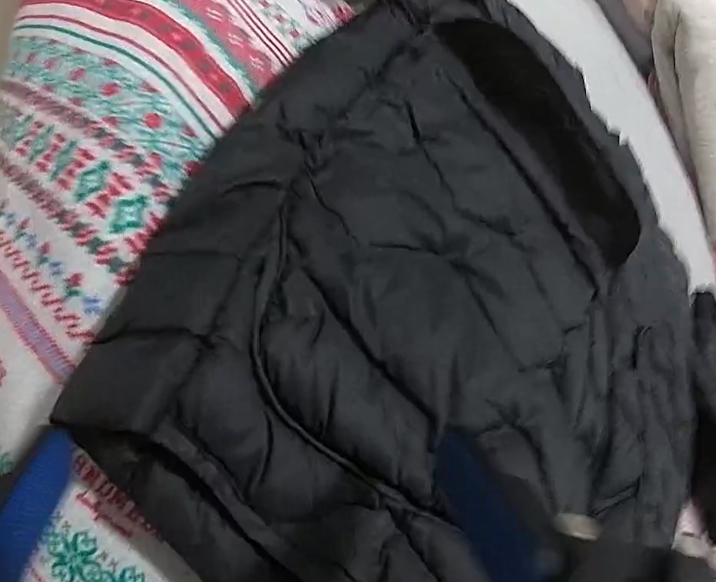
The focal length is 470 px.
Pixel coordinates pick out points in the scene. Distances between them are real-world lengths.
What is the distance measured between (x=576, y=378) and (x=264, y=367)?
0.595 feet

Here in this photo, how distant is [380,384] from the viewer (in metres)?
0.15

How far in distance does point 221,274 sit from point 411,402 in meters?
0.07

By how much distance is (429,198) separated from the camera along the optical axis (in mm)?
196

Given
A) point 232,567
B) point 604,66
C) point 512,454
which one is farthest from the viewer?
point 604,66

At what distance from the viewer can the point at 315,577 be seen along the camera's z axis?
0.375ft

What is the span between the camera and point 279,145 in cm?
15.7

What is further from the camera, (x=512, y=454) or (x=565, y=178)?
(x=565, y=178)

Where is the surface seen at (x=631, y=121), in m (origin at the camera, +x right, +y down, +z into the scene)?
(0.417, -0.246, 0.591)

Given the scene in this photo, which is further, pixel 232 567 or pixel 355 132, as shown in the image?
pixel 355 132

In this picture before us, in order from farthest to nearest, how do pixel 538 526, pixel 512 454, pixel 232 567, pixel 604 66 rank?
pixel 604 66 → pixel 512 454 → pixel 232 567 → pixel 538 526

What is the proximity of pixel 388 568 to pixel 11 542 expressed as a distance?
0.10 m

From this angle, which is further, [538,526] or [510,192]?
[510,192]

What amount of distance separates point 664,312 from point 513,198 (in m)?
0.25

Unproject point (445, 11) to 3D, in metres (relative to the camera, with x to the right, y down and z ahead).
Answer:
(0.061, -0.168, 0.253)

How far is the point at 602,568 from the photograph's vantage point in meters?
0.06

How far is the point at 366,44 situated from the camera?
8.08 inches

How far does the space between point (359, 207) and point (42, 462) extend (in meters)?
0.13

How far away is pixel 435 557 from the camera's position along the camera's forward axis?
0.440 ft

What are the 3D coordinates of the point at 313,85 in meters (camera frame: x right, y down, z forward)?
(-0.015, -0.081, 0.176)

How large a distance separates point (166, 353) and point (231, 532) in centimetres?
5.0

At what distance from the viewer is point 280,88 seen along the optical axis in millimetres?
169

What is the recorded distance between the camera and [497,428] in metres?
0.18
